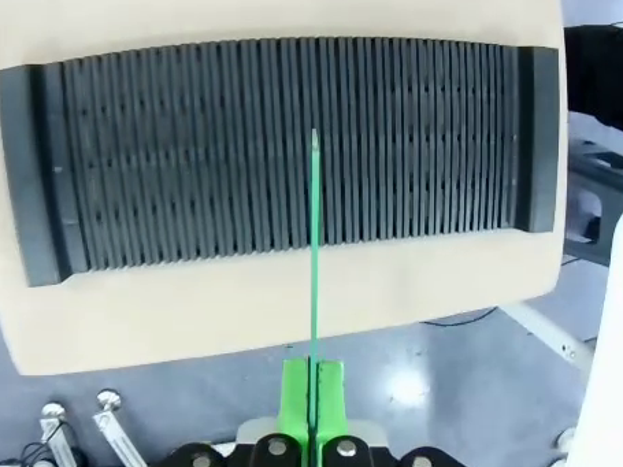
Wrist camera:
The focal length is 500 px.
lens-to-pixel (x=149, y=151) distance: 37 centimetres
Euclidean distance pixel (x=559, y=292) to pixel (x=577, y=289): 9 centimetres
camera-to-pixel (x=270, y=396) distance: 151 centimetres
